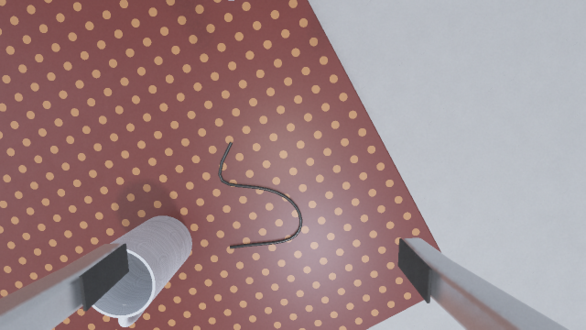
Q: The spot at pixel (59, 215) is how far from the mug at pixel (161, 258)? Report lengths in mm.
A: 201
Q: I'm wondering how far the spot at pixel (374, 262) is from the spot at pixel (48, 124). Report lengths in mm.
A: 486
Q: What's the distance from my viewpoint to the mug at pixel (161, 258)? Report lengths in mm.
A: 311
